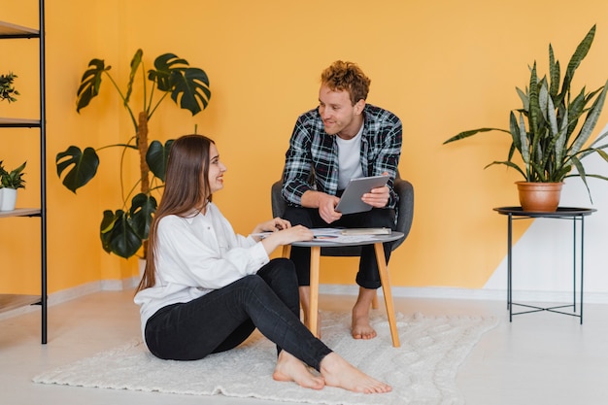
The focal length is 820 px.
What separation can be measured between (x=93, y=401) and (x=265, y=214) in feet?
7.75

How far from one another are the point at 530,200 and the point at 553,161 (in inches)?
8.6

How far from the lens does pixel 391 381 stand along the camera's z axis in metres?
2.77

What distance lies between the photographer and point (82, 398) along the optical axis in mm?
2633

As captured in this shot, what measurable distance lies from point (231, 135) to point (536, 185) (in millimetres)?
1839

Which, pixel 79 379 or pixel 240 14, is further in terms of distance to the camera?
pixel 240 14

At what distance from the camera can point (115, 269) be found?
4.90 m

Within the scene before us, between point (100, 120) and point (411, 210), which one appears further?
point (100, 120)

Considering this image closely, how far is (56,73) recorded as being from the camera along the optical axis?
448 centimetres

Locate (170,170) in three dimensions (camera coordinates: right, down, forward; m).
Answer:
(-0.47, -0.11, 2.90)

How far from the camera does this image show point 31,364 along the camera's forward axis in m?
3.08

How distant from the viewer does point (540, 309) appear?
4.04 m

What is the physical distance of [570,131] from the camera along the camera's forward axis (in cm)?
393

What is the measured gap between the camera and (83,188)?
4707 millimetres

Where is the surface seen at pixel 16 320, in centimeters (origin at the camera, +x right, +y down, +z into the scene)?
(-140, 57, 398)

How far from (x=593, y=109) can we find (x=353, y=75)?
4.12 feet

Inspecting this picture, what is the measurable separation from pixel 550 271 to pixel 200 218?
232 cm

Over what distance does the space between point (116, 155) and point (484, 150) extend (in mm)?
2166

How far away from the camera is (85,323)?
3.86 meters

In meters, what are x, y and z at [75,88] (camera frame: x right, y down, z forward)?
(-1.29, -0.64, 4.63)

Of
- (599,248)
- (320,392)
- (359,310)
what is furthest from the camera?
(599,248)

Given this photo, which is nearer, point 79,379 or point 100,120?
point 79,379

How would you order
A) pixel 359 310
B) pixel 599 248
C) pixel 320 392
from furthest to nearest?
pixel 599 248
pixel 359 310
pixel 320 392
